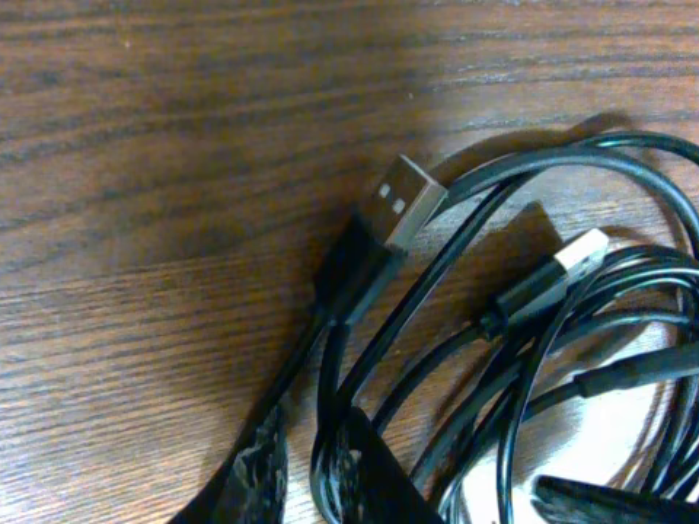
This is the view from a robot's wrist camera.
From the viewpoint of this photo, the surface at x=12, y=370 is 7.5 centimeters away.
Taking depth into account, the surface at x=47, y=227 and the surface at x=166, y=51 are 3.3 centimeters apart.
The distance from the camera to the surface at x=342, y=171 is 8.9 centimeters.
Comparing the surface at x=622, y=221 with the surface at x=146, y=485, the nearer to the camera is the surface at x=146, y=485.
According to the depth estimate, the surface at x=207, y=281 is 8.4 centimeters from the camera.
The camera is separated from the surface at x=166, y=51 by 7.1 centimeters.
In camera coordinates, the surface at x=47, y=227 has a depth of 7.1 centimeters.
